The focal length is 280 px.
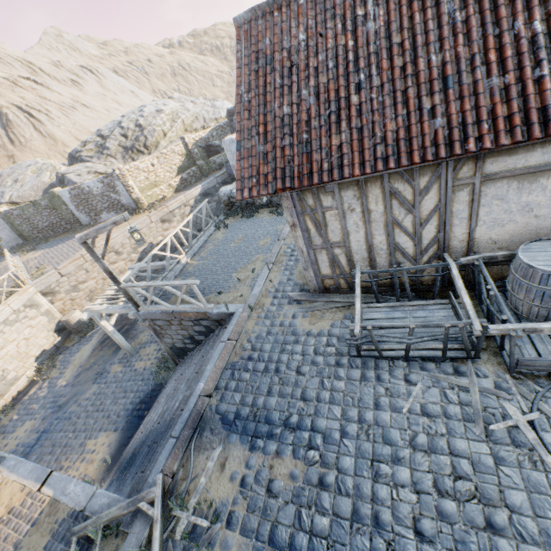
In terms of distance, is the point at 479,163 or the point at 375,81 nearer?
the point at 479,163

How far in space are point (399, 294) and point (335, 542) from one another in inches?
179

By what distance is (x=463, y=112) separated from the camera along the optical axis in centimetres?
425

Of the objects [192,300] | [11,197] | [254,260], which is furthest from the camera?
[11,197]

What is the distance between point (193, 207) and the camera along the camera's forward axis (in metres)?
20.5

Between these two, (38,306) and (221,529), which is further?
(38,306)

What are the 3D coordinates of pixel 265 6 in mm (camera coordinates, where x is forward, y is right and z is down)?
(6008, -216, -5867)

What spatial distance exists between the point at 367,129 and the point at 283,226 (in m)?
6.31

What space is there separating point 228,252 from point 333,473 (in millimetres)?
8139

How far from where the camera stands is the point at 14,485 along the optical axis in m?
5.61

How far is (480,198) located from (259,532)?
617 centimetres

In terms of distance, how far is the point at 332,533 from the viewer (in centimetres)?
355

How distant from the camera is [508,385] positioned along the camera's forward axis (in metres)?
4.24

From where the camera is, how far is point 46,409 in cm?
1187

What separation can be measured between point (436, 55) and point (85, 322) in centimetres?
1909

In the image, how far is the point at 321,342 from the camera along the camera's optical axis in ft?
19.6

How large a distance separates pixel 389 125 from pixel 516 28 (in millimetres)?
2050

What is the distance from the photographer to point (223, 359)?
6398 millimetres

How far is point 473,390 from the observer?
4.29 m

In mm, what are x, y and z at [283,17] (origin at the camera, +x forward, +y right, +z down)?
(5820, 173, -5447)

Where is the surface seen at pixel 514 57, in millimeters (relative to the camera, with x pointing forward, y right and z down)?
(4078, 3536, -3231)

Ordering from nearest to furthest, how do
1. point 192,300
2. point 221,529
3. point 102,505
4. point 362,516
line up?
point 362,516, point 221,529, point 102,505, point 192,300

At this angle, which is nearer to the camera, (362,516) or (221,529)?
(362,516)
